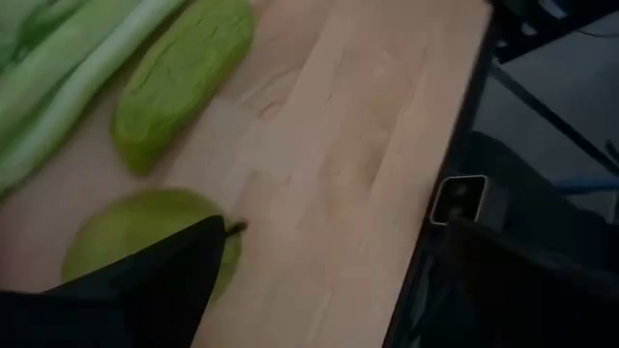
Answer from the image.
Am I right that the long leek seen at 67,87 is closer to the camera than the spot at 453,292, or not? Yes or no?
yes
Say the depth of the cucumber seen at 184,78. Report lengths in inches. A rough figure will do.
7 inches
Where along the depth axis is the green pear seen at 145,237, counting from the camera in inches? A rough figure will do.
7 inches
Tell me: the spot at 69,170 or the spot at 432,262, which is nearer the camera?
the spot at 69,170
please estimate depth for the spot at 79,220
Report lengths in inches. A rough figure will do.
7 inches
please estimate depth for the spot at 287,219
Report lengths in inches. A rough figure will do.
9 inches
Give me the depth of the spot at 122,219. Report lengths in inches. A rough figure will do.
7 inches
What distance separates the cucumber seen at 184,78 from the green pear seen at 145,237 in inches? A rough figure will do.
4 inches
